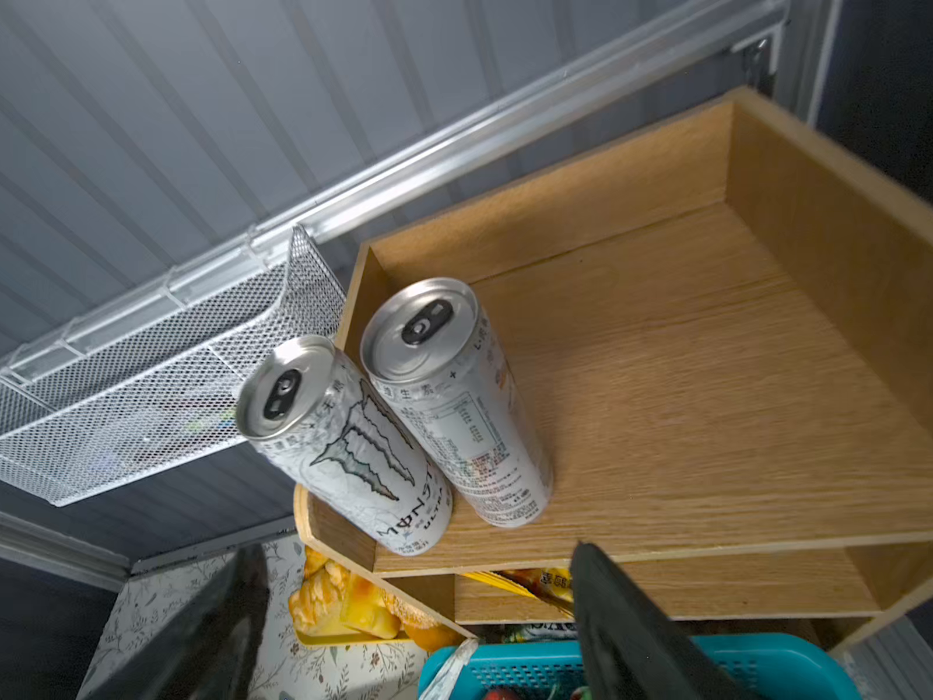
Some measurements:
Which way should I jog the tool to line it up with the can at (315,419), left or right? Tell me briefly. Going by the photo, left.
Which way should I jog the tool to line it up with the turquoise basket at (782,667), left or right? Tell me briefly. Going by the photo, right.
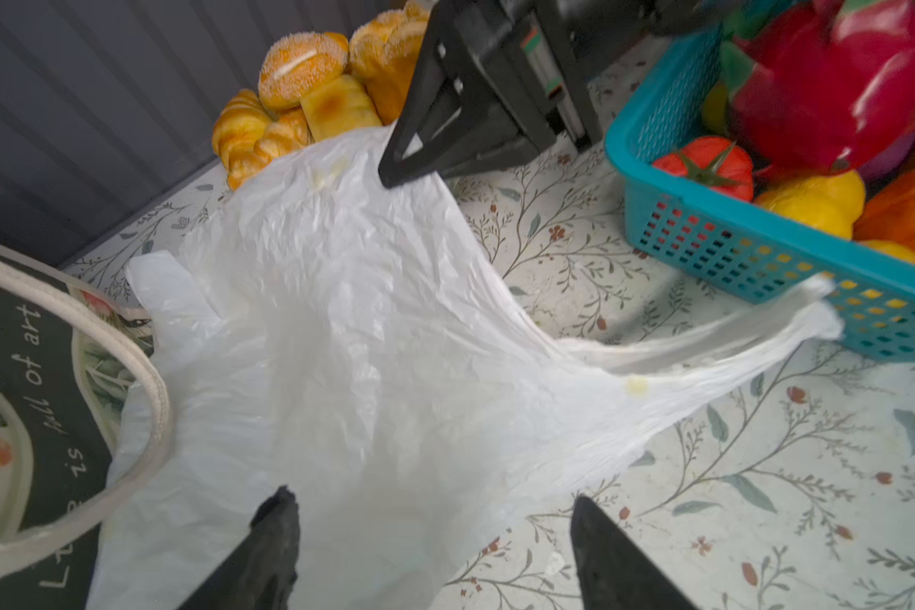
Which way should I jog the tool to line it up with the plastic bag at (366,379), left or right? Tell me briefly. Going by the photo, left.
Which way should I jog the tool to line it up with the turquoise basket at (707,233), left or right? Tell me briefly. Going by the photo, right.
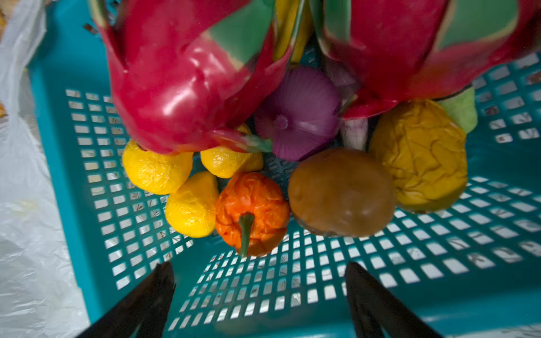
Which way should I jog the tool to line it up with the turquoise basket at (457,261), left or right? Tell me briefly. Going by the photo, right.
Which way should I jog the tool to line it up with the dragon fruit at (194,71), left or right? Tell me briefly. Going by the photo, left.
